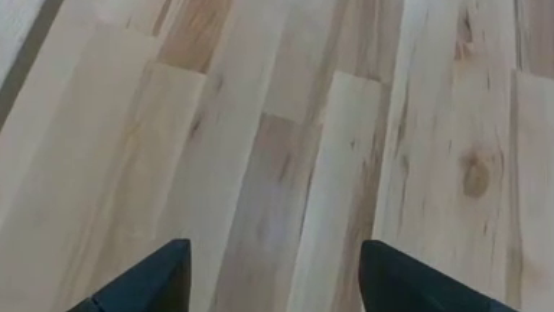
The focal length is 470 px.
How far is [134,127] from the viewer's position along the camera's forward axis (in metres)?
0.308

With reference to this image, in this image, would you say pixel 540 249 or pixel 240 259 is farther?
pixel 540 249

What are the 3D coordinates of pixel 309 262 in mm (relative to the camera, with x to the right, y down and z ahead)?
(19, 65, 287)

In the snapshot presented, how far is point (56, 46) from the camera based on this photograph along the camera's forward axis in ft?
1.067

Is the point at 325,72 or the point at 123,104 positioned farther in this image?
the point at 325,72

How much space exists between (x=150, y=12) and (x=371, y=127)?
0.605 ft

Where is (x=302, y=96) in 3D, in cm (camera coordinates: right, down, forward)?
(1.7, -4.2, 33.9)

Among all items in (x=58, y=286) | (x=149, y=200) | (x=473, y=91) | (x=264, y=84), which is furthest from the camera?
(x=473, y=91)

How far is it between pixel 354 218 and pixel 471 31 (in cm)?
19.3

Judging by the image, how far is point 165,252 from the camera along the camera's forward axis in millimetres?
94

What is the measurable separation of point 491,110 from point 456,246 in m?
0.112

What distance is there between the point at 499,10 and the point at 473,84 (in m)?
0.082

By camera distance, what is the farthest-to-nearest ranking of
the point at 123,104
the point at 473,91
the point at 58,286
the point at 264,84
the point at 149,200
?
the point at 473,91 → the point at 264,84 → the point at 123,104 → the point at 149,200 → the point at 58,286

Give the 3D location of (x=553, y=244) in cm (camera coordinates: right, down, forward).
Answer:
(18.1, 5.9, 31.8)

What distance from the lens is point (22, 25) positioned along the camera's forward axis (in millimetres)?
159

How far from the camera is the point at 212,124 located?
0.318m

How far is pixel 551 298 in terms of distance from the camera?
0.990 feet

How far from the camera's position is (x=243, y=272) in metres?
0.278

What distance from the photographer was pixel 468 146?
0.341 metres

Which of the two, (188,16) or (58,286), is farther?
(188,16)

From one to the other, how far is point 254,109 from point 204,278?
122 millimetres

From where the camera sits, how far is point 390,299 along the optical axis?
0.298 feet

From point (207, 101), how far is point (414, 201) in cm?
15.5
